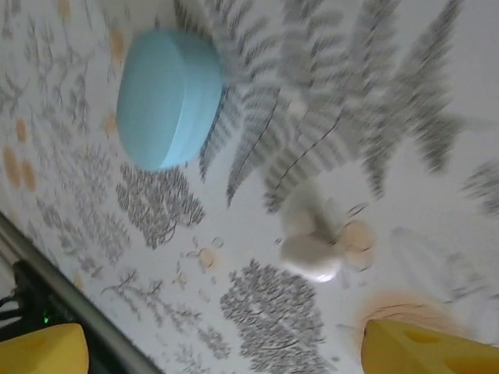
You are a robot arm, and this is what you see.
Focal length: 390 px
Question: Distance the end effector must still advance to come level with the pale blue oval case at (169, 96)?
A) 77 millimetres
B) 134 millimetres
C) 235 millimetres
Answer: A) 77 millimetres

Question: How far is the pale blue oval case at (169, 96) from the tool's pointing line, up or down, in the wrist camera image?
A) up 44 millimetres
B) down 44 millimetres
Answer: A) up 44 millimetres

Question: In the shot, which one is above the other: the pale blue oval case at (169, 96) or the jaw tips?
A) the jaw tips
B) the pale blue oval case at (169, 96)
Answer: B) the pale blue oval case at (169, 96)

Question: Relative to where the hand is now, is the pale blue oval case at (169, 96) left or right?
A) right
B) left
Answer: B) left

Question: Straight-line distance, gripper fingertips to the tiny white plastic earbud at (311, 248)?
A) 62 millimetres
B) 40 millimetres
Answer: A) 62 millimetres

